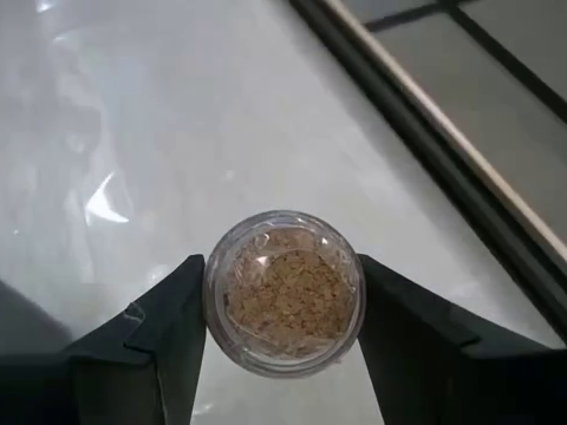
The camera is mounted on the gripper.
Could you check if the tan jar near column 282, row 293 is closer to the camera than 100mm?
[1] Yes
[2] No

[1] Yes

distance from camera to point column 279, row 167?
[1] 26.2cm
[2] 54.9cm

[1] 26.2cm

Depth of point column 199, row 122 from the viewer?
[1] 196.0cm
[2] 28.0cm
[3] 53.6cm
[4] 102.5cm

[2] 28.0cm

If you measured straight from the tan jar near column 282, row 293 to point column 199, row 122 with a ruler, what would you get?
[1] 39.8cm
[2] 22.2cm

[2] 22.2cm

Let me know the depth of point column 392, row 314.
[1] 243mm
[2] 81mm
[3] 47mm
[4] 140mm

[2] 81mm

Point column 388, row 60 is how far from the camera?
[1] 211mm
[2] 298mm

[2] 298mm

